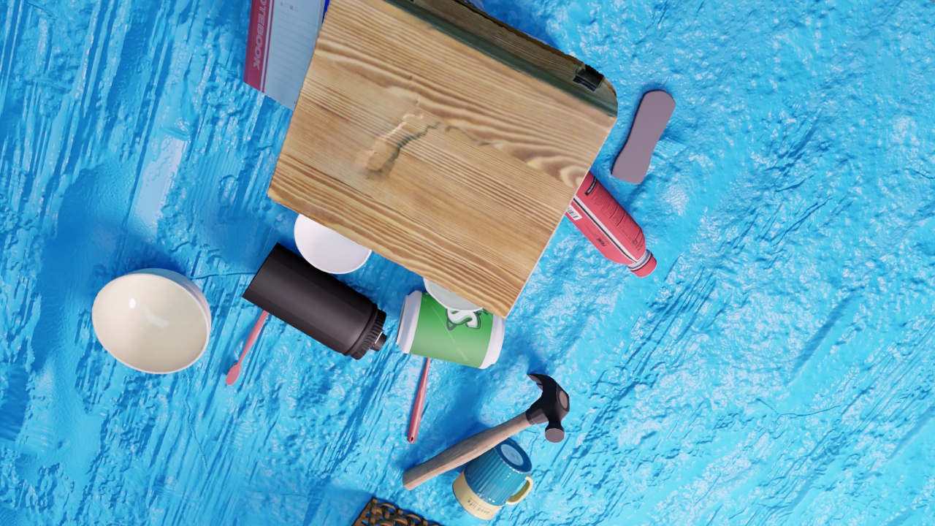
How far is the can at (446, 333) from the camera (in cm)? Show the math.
Opposite edges: (399, 319), (503, 341)
Physical size parallel to the image plane ≈ 14.7 cm
Apparent size = √((503 − 399)² + (341 − 319)²) = 106 px
Focal length ≈ 670 px
Depth = focal length × physical size / apparent size = 670 × 14.7 / 106 = 92.9 cm
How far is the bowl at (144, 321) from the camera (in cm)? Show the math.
Opposite edges: (91, 321), (211, 321)
Physical size parallel to the image plane ≈ 16.4 cm
Apparent size = 211 − 91 = 120 px
Depth = focal length × physical size / apparent size = 670 × 16.4 / 120 = 91.6 cm
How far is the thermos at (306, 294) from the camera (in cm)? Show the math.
Opposite edges: (259, 269), (383, 345)
Physical size parallel to the image plane ≈ 19.9 cm
Apparent size = √((383 − 259)² + (345 − 269)²) = 145 px
Depth = focal length × physical size / apparent size = 670 × 19.9 / 145 = 92.0 cm
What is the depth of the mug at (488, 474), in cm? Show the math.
Opposite edges: (457, 501), (528, 456)
Physical size parallel to the image plane ≈ 13.2 cm
Apparent size = √((528 − 457)² + (501 − 456)²) = 84 px
Depth = focal length × physical size / apparent size = 670 × 13.2 / 84 = 105.3 cm
